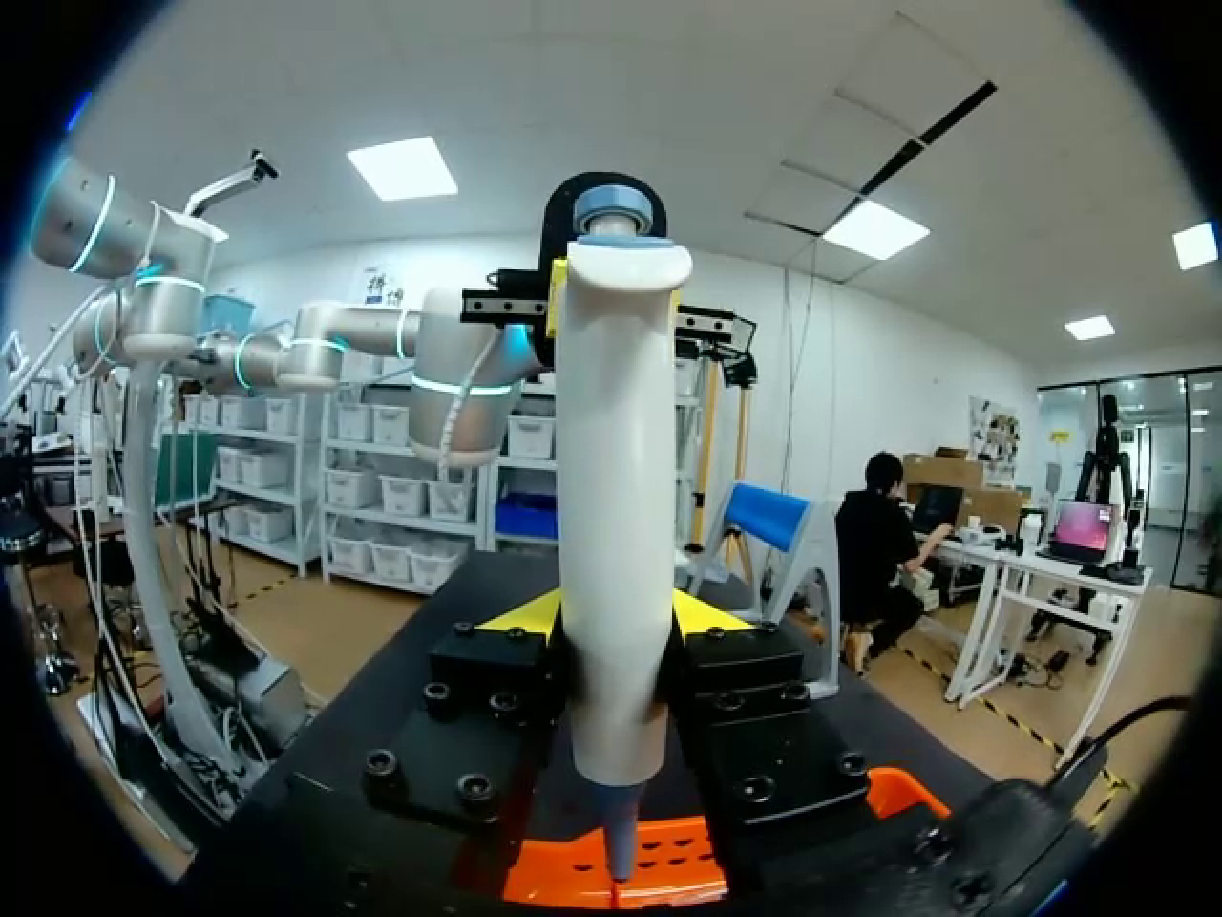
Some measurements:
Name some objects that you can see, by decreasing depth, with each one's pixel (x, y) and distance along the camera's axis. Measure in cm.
cardboard box: [917, 469], 268.0 cm
white storage bin: [527, 436], 220.7 cm
white storage bin: [440, 501], 220.6 cm
white storage bin: [400, 495], 215.2 cm
white storage bin: [354, 423], 214.7 cm
white storage bin: [390, 423], 213.1 cm
white storage bin: [432, 560], 207.8 cm
white storage bin: [344, 488], 207.0 cm
white storage bin: [346, 554], 205.3 cm
white storage bin: [281, 413], 201.3 cm
laptop: [938, 505], 171.2 cm
blue and white chair: [804, 532], 40.8 cm

